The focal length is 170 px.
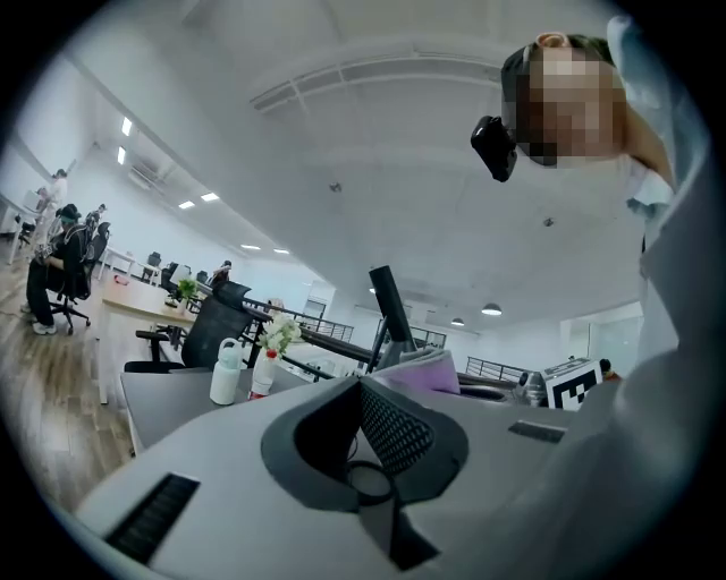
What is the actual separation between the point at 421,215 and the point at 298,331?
3215 mm

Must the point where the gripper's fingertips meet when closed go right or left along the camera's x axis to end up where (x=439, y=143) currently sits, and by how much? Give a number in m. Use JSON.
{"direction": "right", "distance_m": 1.008}

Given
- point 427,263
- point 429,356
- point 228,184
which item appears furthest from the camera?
point 427,263

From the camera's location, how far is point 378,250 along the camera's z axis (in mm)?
4554

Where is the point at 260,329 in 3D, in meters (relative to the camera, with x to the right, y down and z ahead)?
(-0.776, 0.298, 1.160)

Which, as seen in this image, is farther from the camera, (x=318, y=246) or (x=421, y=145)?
(x=318, y=246)

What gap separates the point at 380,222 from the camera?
11.674ft

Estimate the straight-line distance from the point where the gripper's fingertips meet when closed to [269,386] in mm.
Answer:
520

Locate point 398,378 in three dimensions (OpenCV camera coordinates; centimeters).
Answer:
(4.4, 11.2, 19.7)

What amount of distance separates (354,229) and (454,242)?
2.317 metres

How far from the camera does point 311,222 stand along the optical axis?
337.3cm

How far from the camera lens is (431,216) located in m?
3.017

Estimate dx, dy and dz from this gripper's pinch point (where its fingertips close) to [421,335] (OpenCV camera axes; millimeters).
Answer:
(2545, 1988, 7074)

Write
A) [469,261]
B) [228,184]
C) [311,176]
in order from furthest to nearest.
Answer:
[469,261] → [311,176] → [228,184]

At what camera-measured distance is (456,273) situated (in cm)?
435.7

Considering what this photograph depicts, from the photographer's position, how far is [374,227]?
3735 mm

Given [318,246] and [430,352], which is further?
[318,246]

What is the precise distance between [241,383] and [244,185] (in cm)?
258.8

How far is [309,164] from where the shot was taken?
2.558 meters

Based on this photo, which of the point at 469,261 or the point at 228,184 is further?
the point at 469,261

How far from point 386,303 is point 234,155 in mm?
2792

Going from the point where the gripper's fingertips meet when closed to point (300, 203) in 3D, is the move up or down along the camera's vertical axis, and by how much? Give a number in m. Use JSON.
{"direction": "up", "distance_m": 1.676}

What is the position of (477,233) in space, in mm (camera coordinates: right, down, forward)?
(2264, -1117, 2962)

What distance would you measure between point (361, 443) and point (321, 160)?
3.429 m

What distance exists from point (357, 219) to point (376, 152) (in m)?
1.591

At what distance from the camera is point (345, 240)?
14.887ft

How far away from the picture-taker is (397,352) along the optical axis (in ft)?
1.016
